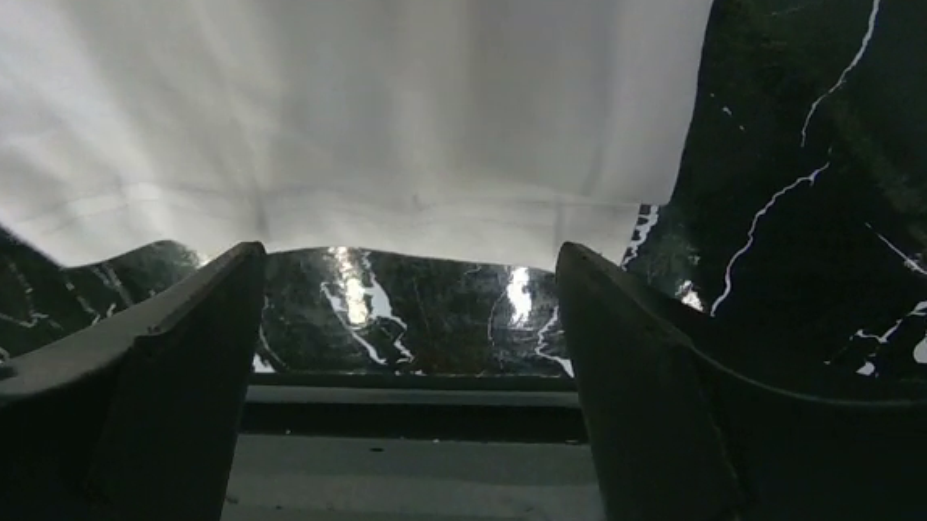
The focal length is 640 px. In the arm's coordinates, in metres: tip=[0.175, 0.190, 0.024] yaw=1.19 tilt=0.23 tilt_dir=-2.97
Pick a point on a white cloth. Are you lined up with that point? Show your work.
White cloth: at (207, 15)
Spot straight below the gripper: (416, 220)
Error right in the image ≈ -0.041 m
Error up in the image ≈ 0.055 m
Image right, in the arm's axes = (cos(yaw), sin(yaw)) = (cos(1.19), sin(1.19)) = (0.372, 0.928)
Image up, in the arm's axes = (-sin(yaw), cos(yaw)) = (-0.928, 0.372)
Move = error right × image right + error up × image up = -0.041 × (0.372, 0.928) + 0.055 × (-0.928, 0.372) = (-0.066, -0.018) m
New position = tip + move = (0.175, 0.190) + (-0.066, -0.018) = (0.109, 0.172) m
Length of the move = √((-0.066)² + (-0.018)²) = 0.068 m
Lined up (within 0.02 m)? 0.068 ≥ 0.02, so no
